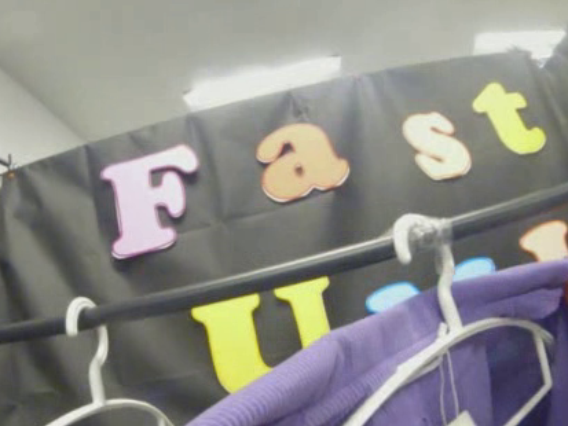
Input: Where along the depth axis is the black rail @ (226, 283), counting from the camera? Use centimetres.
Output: Approx. 29.7 cm.
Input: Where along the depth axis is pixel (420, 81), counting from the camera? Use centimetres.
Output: Approx. 129.7 cm.
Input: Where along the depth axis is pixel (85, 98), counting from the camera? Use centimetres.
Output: Approx. 258.8 cm.
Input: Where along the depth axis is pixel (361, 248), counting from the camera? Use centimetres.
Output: Approx. 30.3 cm.
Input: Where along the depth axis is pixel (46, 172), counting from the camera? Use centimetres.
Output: Approx. 122.6 cm.
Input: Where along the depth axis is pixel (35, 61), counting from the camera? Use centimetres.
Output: Approx. 210.1 cm.
